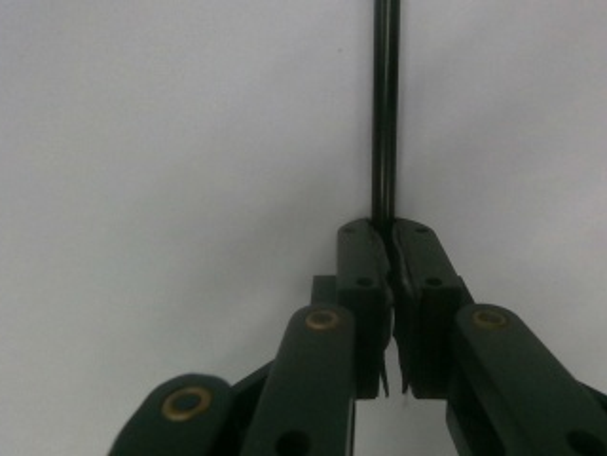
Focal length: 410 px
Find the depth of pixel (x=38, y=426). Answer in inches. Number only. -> 4.7
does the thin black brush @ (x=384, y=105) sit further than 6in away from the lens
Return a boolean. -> False
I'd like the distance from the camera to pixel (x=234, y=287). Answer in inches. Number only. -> 4.3
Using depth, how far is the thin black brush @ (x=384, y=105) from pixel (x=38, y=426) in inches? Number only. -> 4.9
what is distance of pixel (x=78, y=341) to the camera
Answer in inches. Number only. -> 4.4
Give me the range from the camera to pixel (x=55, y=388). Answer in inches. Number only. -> 4.6
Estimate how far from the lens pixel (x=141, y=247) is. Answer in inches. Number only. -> 4.2
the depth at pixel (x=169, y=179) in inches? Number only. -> 4.1
